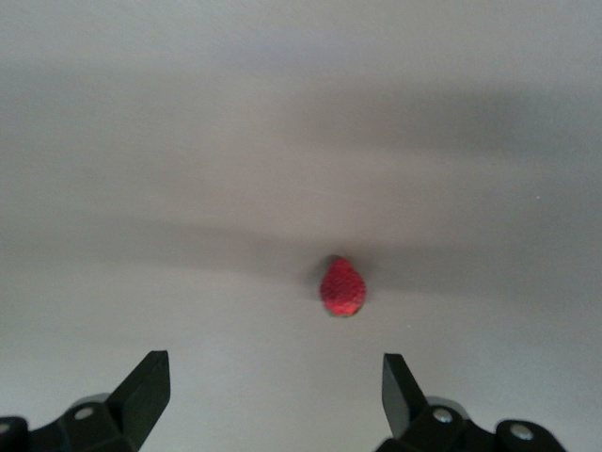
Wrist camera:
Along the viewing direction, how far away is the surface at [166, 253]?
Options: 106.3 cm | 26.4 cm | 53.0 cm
26.4 cm
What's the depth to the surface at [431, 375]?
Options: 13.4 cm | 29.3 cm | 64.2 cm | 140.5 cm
29.3 cm
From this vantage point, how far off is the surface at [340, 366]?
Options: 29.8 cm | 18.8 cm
29.8 cm
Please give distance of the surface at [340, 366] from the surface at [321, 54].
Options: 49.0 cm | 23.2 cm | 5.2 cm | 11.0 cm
23.2 cm
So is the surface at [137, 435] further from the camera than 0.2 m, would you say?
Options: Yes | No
No
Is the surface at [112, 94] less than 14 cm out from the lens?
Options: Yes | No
No
